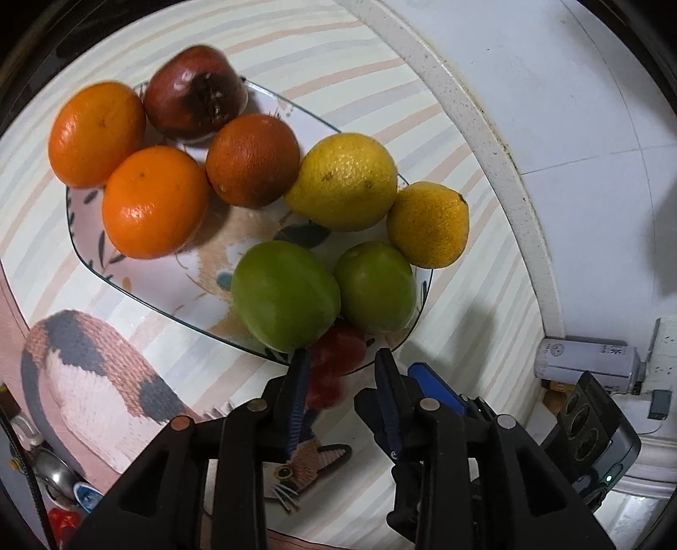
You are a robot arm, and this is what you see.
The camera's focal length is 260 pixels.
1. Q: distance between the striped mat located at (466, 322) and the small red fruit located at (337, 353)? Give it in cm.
~18.2 cm
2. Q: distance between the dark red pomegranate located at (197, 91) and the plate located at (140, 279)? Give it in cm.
~10.8 cm
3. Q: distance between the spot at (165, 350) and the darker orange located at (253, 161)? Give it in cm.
~12.9 cm
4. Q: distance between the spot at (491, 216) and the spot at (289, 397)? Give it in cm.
~32.7 cm
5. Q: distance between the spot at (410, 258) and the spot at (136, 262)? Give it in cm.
~17.1 cm
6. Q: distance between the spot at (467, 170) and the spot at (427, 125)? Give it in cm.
~7.6 cm
